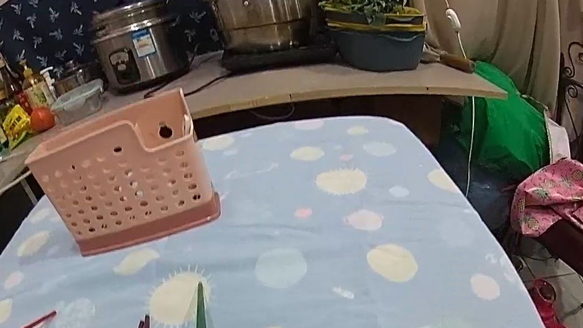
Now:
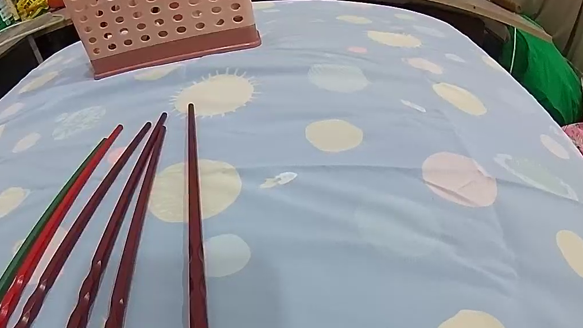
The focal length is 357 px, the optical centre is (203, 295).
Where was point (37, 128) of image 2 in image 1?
[41, 315]
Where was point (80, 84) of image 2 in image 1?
[69, 261]
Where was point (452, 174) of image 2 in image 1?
out of view
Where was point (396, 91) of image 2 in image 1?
[330, 275]
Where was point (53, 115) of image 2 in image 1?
[52, 301]
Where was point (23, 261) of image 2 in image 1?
out of view
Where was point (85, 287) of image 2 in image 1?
out of view
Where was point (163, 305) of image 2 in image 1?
out of view
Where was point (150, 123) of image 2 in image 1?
out of view
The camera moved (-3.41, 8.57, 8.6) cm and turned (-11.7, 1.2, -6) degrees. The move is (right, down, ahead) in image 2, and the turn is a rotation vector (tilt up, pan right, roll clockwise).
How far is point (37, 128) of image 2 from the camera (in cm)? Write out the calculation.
Same point in image 1: (41, 315)
Lens distortion: too large to triangulate
Depth by eye ≈ 28.9 cm
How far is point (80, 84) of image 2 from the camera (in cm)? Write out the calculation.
Same point in image 1: (69, 261)
Lens distortion: too large to triangulate
Depth by eye ≈ 33.0 cm
